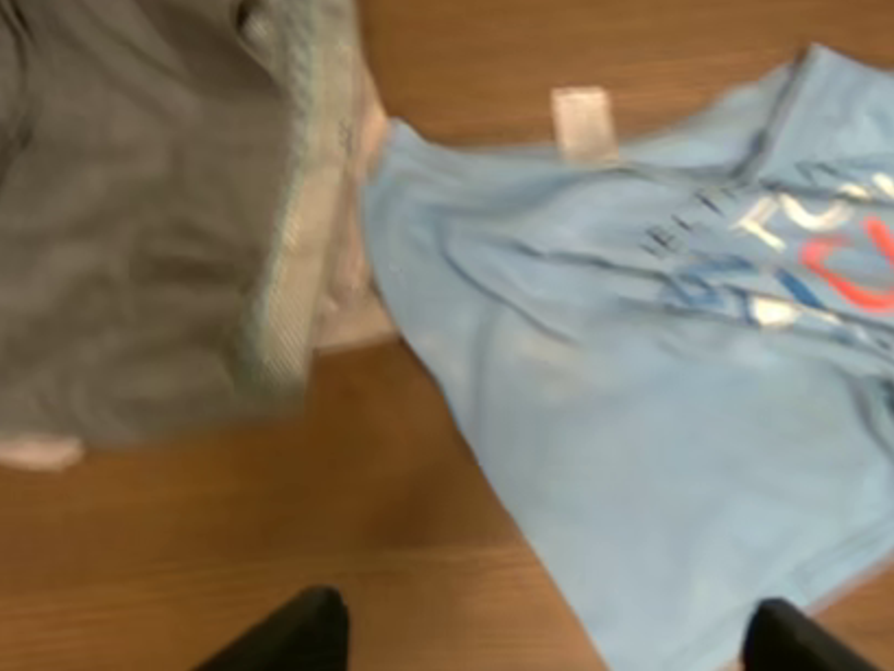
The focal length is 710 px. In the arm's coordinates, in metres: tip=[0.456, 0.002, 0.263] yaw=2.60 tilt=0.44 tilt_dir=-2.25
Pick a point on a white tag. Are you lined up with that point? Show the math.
White tag: at (584, 130)
Spot straight below the gripper: (513, 424)
Offset right in the picture: about 0.035 m
Offset up in the picture: about 0.152 m
Picture right, in the arm's axes = (cos(yaw), sin(yaw)) = (cos(2.60), sin(2.60)) = (-0.857, 0.516)
Picture up, in the arm's axes = (-sin(yaw), cos(yaw)) = (-0.516, -0.857)
Move = offset right * picture right + offset up * picture up = 0.035 * (-0.857, 0.516) + 0.152 * (-0.516, -0.857) = (-0.108, -0.112) m
Target = tip + move = (0.456, 0.002) + (-0.108, -0.112) = (0.348, -0.110) m
Length of the move = sqrt((-0.108)^2 + (-0.112)^2) = 0.156 m
Lined up (within 0.02 m)? 0.156 >= 0.02, so no
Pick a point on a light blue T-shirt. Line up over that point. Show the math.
Light blue T-shirt: at (881, 296)
Spot straight below the gripper: (513, 424)
Offset right in the picture: about 0.194 m
Offset up in the picture: about 0.070 m
Picture right, in the arm's axes = (cos(yaw), sin(yaw)) = (cos(2.60), sin(2.60)) = (-0.857, 0.516)
Picture up, in the arm's axes = (-sin(yaw), cos(yaw)) = (-0.516, -0.857)
Move = offset right * picture right + offset up * picture up = 0.194 * (-0.857, 0.516) + 0.070 * (-0.516, -0.857) = (-0.202, 0.040) m
Target = tip + move = (0.456, 0.002) + (-0.202, 0.040) = (0.254, 0.042) m
Length of the move = sqrt((-0.202)^2 + 0.040^2) = 0.206 m
Lined up before the move (within 0.02 m)? 0.206 >= 0.02, so no
